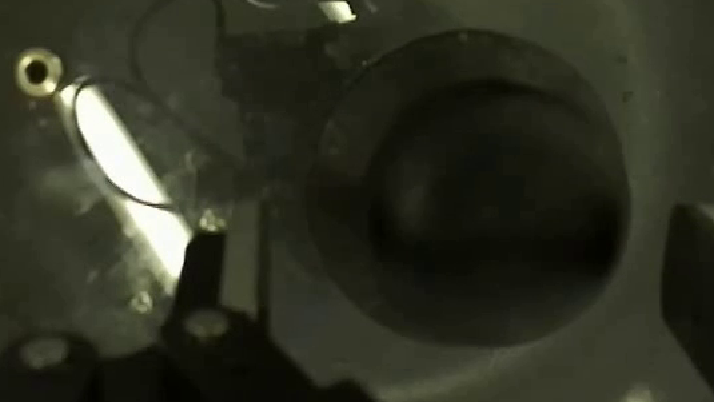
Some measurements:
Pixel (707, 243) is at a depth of 157 millimetres.
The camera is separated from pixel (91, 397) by 108 millimetres.
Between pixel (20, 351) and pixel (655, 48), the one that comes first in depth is pixel (20, 351).
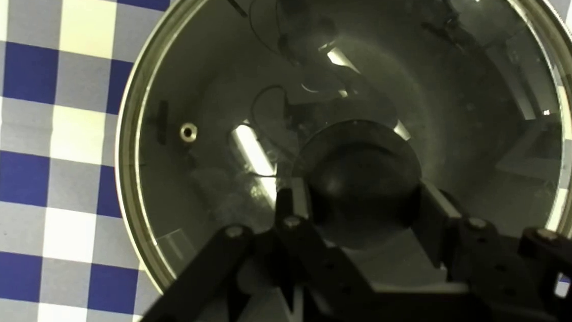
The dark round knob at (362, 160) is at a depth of 154 millimetres.
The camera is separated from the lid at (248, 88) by 208 millimetres.
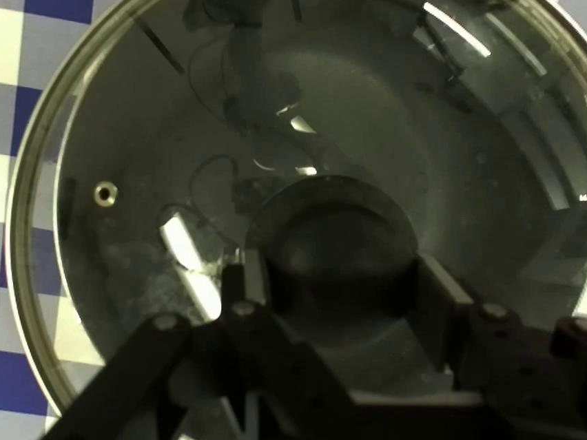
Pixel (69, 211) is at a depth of 201 millimetres.
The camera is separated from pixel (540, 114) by 210 millimetres.
